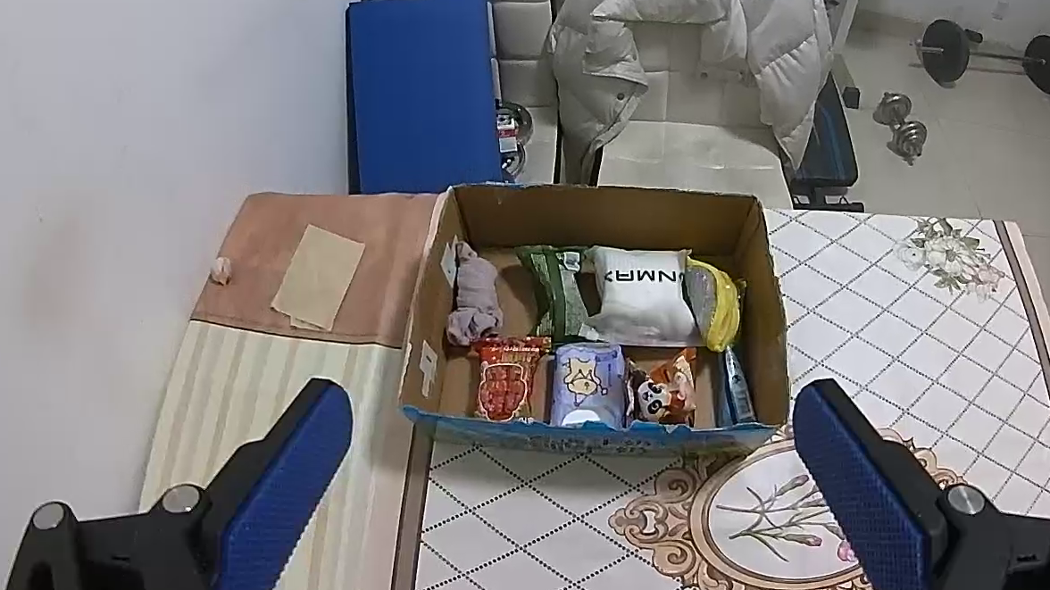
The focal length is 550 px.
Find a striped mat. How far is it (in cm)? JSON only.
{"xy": [245, 386], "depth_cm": 53.5}
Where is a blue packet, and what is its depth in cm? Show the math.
Position in the image: (588, 383)
Endpoints: (552, 383), (626, 387)
Span in the image = √((626 − 552)² + (387 − 383)²) = 74 px
True span ≈ 7.1 cm
Distance from the camera = focal length × true span ÷ span in the image = 550 × 7.1 ÷ 74 = 52.8 cm
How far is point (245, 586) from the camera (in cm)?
6.2
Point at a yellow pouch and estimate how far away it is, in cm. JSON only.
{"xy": [718, 301], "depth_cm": 52.3}
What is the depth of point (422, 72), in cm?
101.1
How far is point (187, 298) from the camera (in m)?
0.581
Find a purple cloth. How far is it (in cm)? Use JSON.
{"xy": [477, 296], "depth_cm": 55.4}
